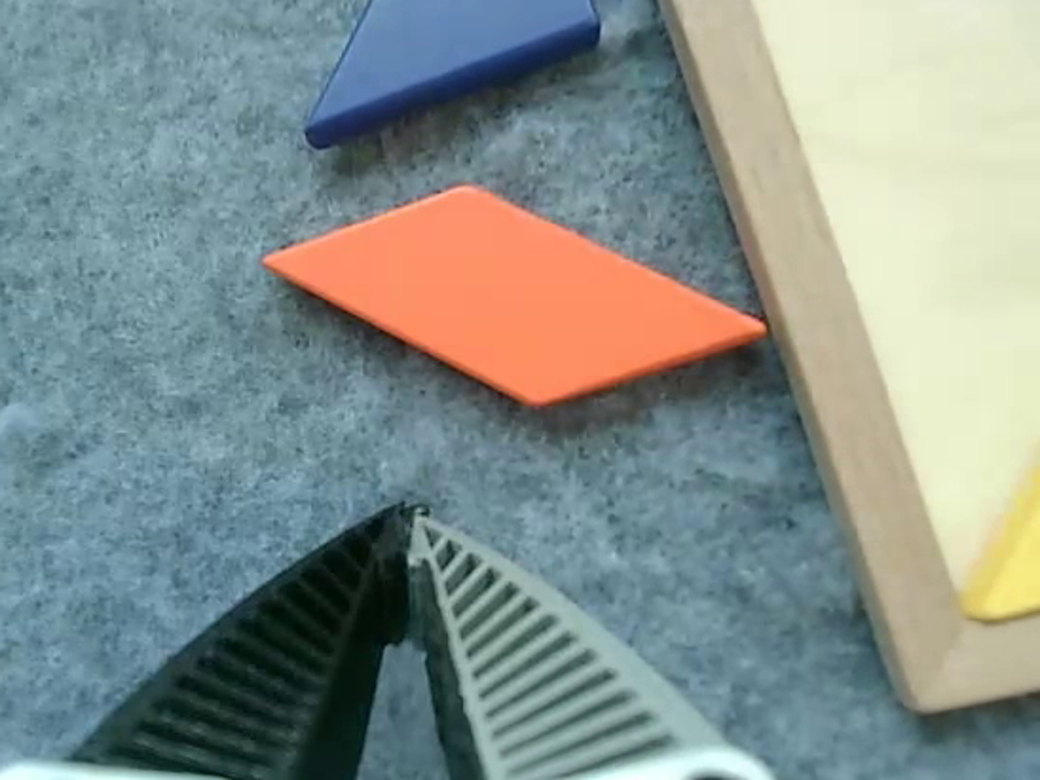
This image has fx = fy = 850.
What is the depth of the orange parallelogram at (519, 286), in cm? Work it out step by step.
Real span ≈ 2.4 cm
Edges: (477, 376), (550, 222)
Span in the image = √((550 − 477)² + (376 − 222)²) = 170 px
Depth = focal length × real span / span in the image = 850 × 2.4 / 170 = 12.0 cm
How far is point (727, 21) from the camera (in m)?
0.121
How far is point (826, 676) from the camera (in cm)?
12.3
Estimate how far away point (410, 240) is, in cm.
12.7
